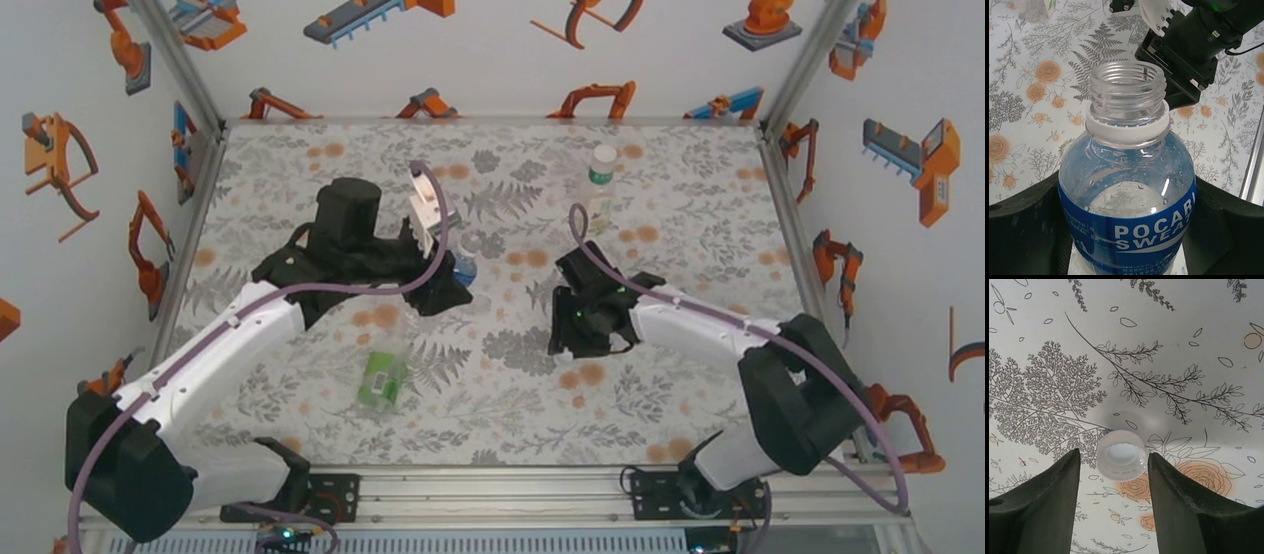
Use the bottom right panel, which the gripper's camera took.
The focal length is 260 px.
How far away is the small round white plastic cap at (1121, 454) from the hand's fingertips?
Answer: 0.6 centimeters
